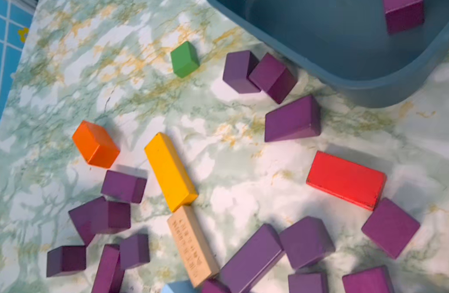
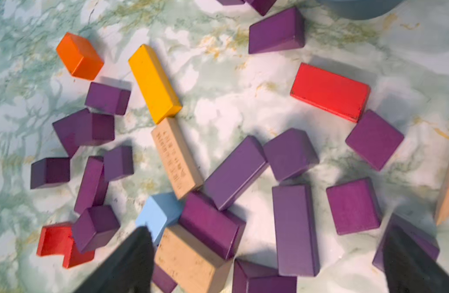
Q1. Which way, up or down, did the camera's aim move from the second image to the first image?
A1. up

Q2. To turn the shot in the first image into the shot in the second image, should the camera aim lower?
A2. yes

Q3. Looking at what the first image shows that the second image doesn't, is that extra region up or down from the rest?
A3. up

